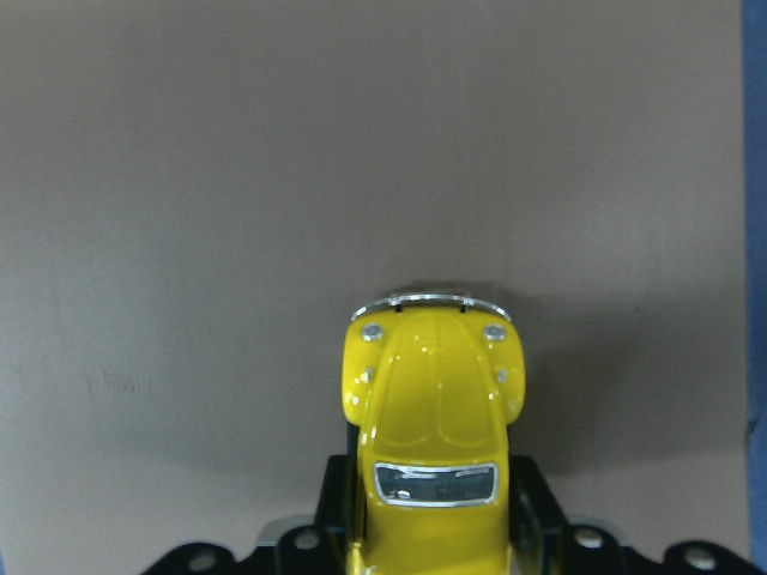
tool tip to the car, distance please 39 millimeters
